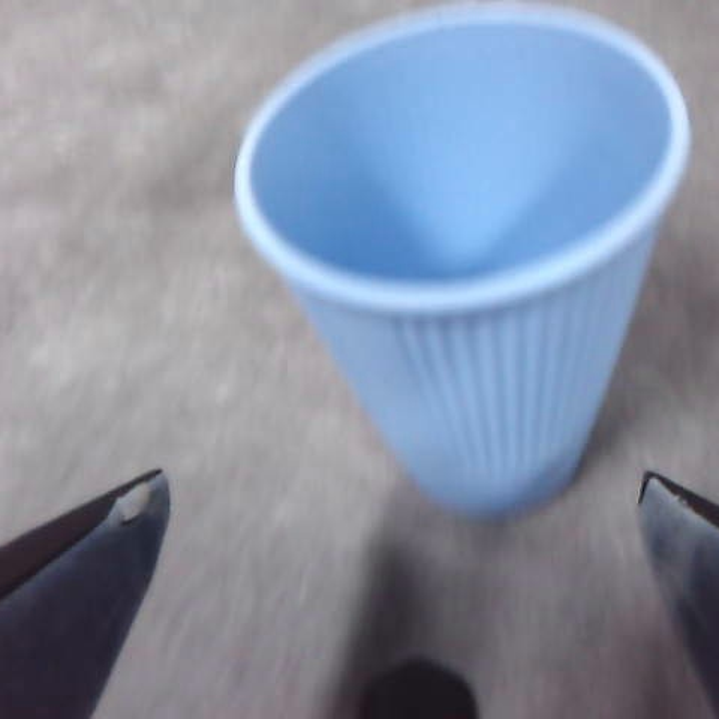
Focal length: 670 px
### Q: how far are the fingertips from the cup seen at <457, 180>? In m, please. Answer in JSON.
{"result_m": 0.082}

